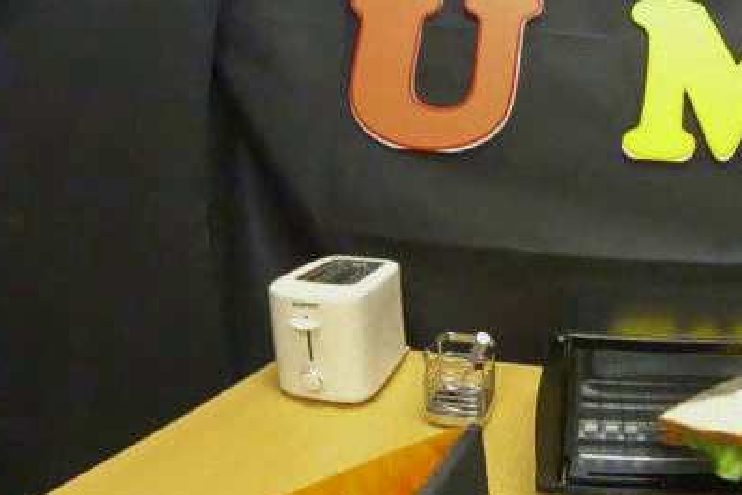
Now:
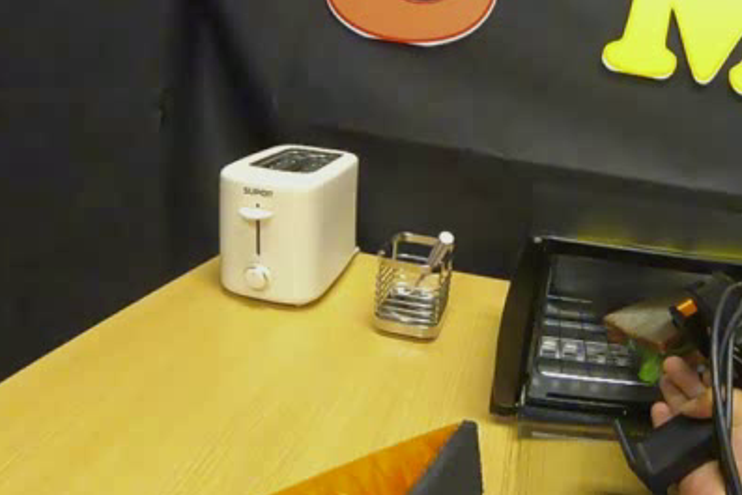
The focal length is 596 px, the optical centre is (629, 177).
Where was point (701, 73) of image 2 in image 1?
[721, 150]
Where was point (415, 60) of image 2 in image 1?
[444, 167]
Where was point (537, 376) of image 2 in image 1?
[578, 457]
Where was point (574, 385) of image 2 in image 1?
[616, 464]
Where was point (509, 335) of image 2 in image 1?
[546, 416]
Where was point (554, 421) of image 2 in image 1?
out of view
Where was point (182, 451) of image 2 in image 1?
out of view
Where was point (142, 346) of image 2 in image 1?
[209, 447]
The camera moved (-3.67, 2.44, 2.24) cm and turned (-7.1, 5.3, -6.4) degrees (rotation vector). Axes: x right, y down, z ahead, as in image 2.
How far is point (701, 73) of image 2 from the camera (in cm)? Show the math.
Match in image 1: (721, 150)
Lens distortion: too large to triangulate
Estimated depth ≈ 82.2 cm
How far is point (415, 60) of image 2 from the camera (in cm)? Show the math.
Match in image 1: (444, 167)
Lens distortion: too large to triangulate
Estimated depth ≈ 76.1 cm
